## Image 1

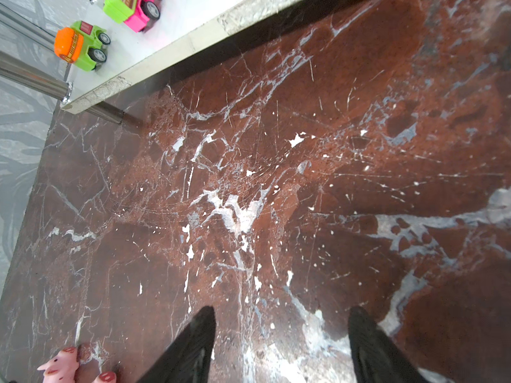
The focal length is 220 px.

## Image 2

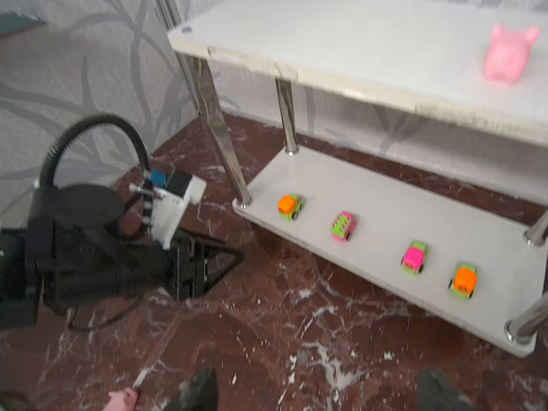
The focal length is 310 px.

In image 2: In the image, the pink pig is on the left.
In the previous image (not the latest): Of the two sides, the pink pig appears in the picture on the left.
